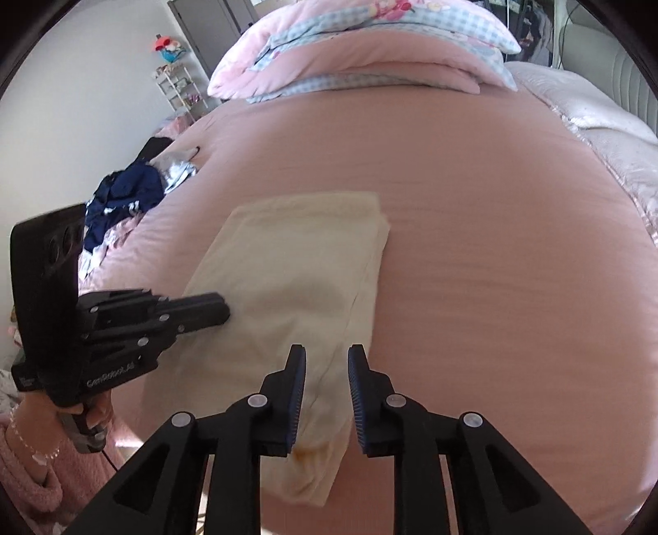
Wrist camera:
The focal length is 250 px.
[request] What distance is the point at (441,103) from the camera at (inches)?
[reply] 15
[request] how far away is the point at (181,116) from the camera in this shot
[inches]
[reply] 64
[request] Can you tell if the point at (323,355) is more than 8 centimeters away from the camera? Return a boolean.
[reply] True
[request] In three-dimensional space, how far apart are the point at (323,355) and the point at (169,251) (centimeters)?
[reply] 33
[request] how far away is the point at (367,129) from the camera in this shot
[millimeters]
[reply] 379
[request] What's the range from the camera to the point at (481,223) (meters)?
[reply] 0.21
